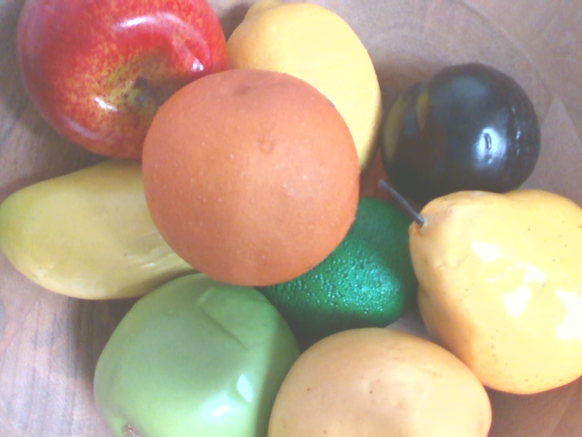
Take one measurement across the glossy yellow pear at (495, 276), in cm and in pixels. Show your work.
Physical size ≈ 7.3 cm
Endpoints: (495, 194), (495, 389)
Apparent size = 389 - 194 = 195 px
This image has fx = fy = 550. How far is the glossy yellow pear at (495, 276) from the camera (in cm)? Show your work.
Distance = focal length · physical size / apparent size = 550 · 7.3 / 195 = 20.6 cm
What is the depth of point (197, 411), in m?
0.194
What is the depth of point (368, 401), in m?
0.181
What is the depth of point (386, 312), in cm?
22.2
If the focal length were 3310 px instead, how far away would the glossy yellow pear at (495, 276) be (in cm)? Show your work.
Distance = focal length · physical size / apparent size = 3310 · 7.3 / 195 = 123.9 cm
